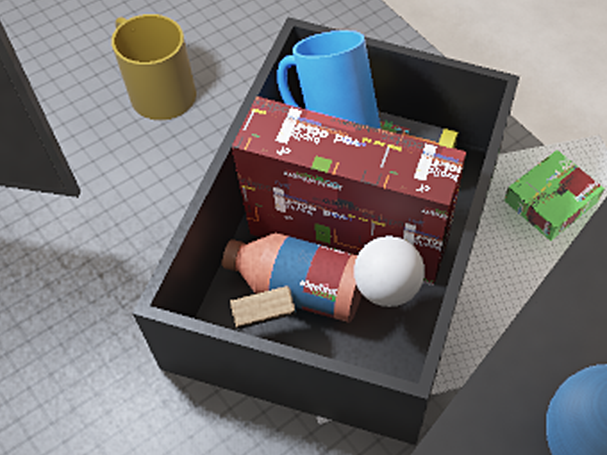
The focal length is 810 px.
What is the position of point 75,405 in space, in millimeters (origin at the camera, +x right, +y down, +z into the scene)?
(-213, 169, 790)

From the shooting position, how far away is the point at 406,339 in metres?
0.807

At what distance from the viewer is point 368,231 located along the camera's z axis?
794mm

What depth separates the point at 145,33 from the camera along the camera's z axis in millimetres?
965

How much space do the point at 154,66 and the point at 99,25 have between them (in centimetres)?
20.2

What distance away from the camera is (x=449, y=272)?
2.783 ft

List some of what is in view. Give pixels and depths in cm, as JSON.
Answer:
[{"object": "mug", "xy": [332, 77], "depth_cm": 78.8}, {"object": "ball", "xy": [390, 272], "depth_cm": 72.4}, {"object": "box", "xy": [554, 195], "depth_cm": 86.8}]

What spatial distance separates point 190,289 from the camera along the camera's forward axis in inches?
31.34

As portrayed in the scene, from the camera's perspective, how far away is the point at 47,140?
0.722 metres

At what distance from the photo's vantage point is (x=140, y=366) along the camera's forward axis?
2.653 ft

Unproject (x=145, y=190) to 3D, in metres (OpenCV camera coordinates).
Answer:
(-0.172, -0.041, 0.926)

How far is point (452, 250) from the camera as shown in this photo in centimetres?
86.3
